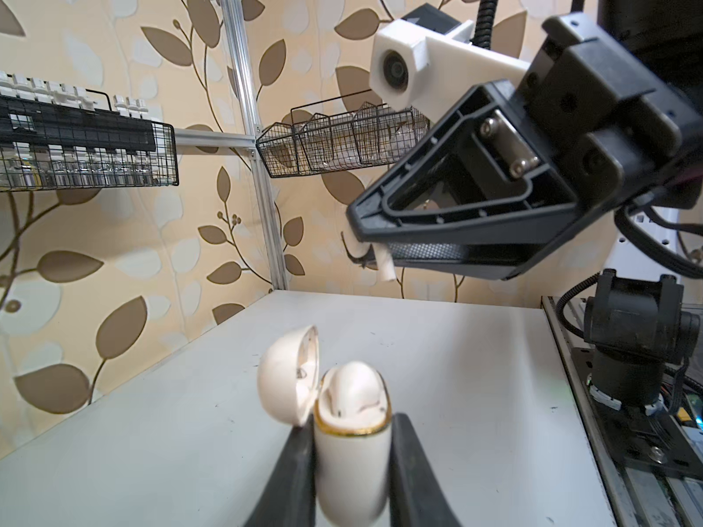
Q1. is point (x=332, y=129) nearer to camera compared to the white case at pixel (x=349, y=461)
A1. No.

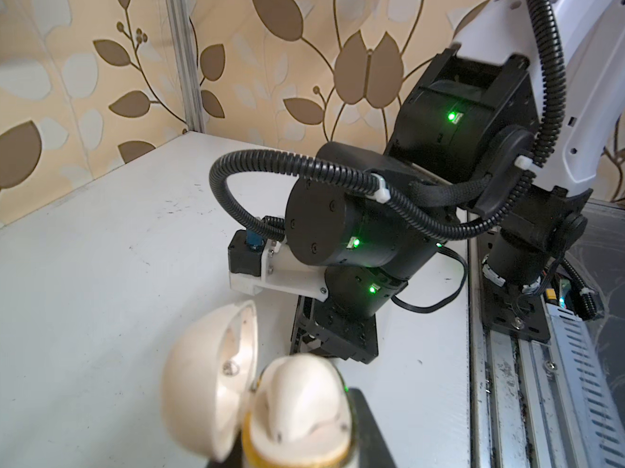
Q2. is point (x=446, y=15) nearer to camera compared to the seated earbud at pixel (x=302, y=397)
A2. No.

